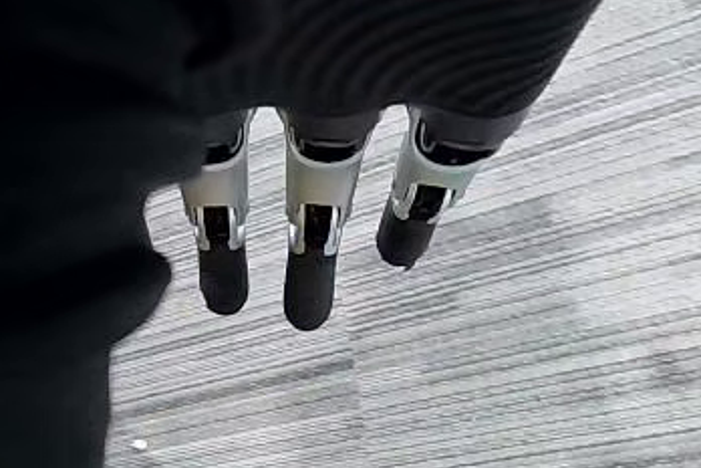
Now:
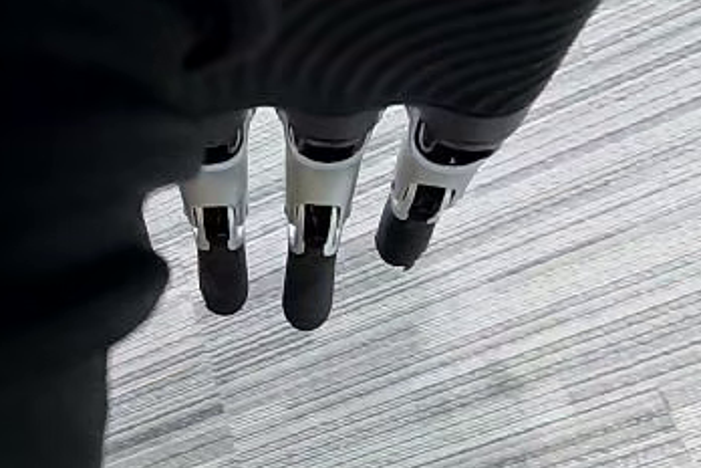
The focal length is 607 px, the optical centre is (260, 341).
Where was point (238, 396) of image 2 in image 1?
[370, 353]
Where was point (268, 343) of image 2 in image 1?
[410, 304]
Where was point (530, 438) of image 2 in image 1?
[691, 439]
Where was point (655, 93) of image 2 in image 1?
out of view
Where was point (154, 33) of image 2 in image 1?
on the gripper
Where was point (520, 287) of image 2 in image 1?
out of view
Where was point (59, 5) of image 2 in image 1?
on the gripper
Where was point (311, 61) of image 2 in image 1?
on the gripper
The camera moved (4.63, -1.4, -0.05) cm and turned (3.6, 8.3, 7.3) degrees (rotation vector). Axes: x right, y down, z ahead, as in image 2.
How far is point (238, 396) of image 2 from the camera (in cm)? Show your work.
Same point in image 1: (370, 353)
Lens distortion: small
With the camera's turn undone = (370, 353) rotated by (-3.6, -8.3, -7.3) degrees = (284, 382)
Shift in x = 284 - 238 = 46 px
Pixels from centre = 284 - 260 = 24 px
Depth = (focal length · move right - pixels from centre · move ahead) / shift = (607 · 4.63 - 24 · (-0.05)) / 46 = (2810.41 - (-1.2)) / 46 = 2811.61 / 46 = 61.1 cm
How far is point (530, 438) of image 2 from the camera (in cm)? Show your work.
Same point in image 1: (691, 439)
Lens distortion: small
With the camera's turn undone = (691, 439) rotated by (-3.6, -8.3, -7.3) degrees = (584, 422)
Shift in x = 584 - 530 = 54 px
Pixels from centre = 584 - 260 = 324 px
Depth = (focal length · move right - pixels from centre · move ahead) / shift = (607 · 4.63 - 324 · (-0.05)) / 54 = (2810.41 - (-16.2)) / 54 = 2826.61 / 54 = 52.3 cm
